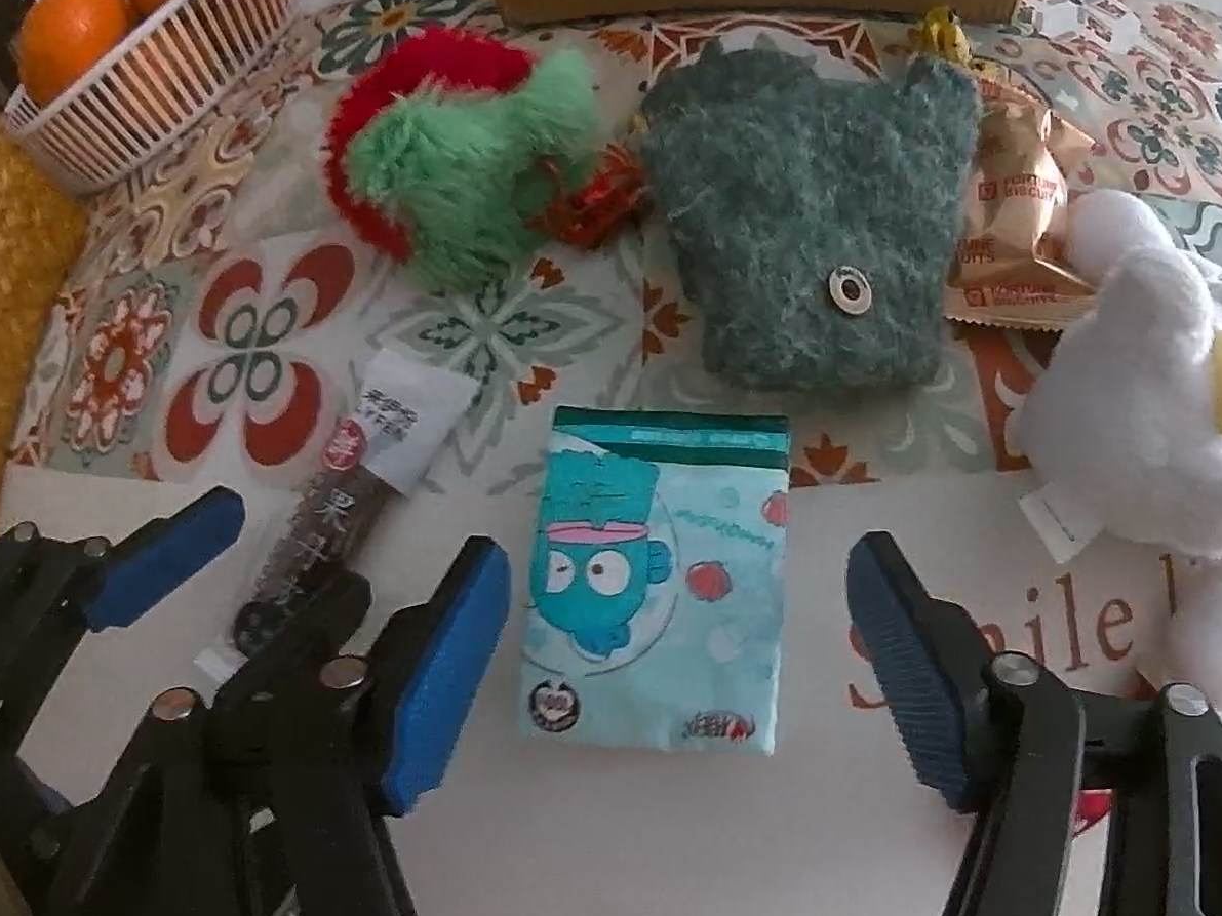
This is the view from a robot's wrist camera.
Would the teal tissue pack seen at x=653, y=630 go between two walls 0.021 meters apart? Nope.
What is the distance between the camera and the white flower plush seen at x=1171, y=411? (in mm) It's about 94 millimeters away.
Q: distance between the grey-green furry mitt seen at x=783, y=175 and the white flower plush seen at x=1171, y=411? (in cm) Approximately 9.7 centimeters.
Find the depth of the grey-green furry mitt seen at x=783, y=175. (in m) Somewhere near 0.136 meters.
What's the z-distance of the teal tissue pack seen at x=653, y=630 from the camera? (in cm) Somewhere near 11.4 centimeters.
